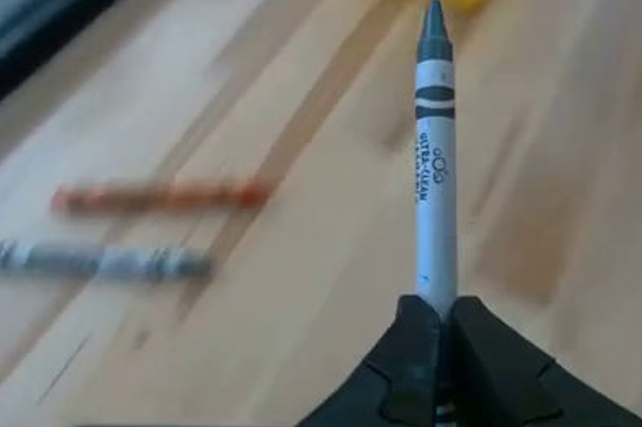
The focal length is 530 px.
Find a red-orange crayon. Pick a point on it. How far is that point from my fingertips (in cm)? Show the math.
Where the fingertips would meet: pixel (443, 325), depth ≈ 11.0 cm
Red-orange crayon: pixel (82, 197), depth ≈ 23.3 cm
Forward = object depth - fingertip depth = 23.3 - 11.0 = 12.3 cm
Right of the fingertips ≈ -14.7 cm
Down from the fingertips ≈ -3.4 cm
Distance = √(forward² + right² + down²) = √(12.3² + (-14.7)² + (-3.4)²) = 19.5 cm
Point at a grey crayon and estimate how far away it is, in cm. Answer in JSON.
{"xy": [13, 258], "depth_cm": 21.6}
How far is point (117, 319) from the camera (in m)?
0.21
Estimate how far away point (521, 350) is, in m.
0.08
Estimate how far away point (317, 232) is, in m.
0.24
